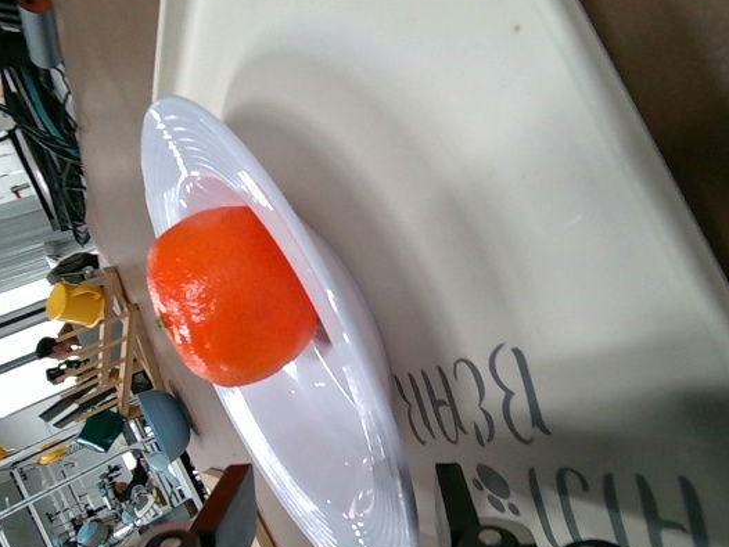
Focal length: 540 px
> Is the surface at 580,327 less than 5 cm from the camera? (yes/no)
No
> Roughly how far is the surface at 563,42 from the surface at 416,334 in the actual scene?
It's about 10.7 cm.
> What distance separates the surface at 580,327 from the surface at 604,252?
About 2.1 cm apart.
